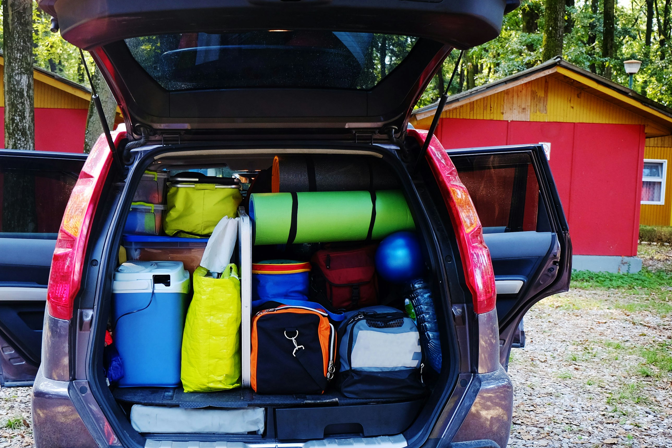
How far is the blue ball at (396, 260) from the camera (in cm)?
284.2
